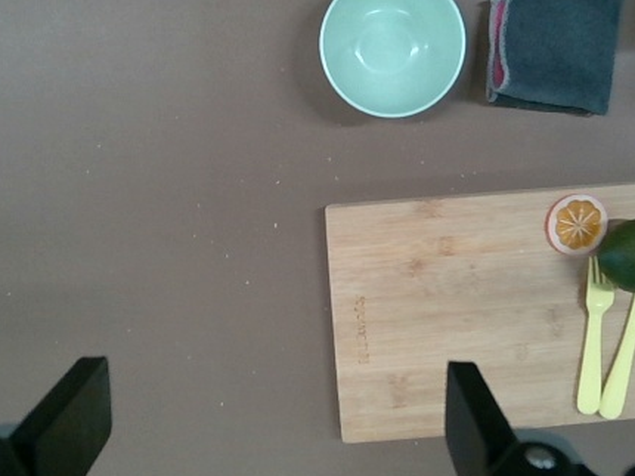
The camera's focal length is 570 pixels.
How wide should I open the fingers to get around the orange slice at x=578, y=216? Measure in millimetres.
56 millimetres, roughly.
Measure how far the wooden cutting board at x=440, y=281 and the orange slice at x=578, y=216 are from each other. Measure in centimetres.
14.1 centimetres or so.
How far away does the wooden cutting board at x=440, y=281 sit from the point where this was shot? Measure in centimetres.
Somewhere near 54.1 centimetres.
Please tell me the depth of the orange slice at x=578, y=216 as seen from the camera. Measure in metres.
Roughly 0.530 metres.
